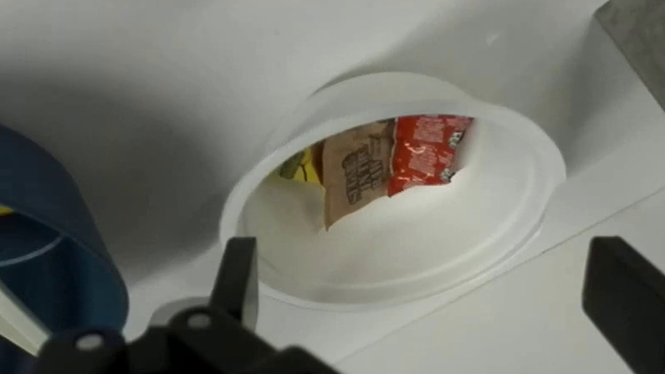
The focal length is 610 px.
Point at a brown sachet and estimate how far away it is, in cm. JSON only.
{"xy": [359, 175], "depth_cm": 31.1}
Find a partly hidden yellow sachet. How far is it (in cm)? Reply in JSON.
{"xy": [306, 166], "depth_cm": 29.3}
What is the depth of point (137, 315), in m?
0.419
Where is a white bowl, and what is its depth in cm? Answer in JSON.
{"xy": [406, 243], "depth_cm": 34.0}
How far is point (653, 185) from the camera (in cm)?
37.7
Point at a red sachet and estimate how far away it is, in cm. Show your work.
Position in the image: (428, 153)
Endpoints: (393, 152), (456, 159)
Size in the image = √((456 - 393)² + (159 - 152)²) = 63 px
Physical size ≈ 3.1 cm
Depth = focal length × physical size / size in the image = 610 × 3.1 / 63 = 30.0 cm
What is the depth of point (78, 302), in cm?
31.6
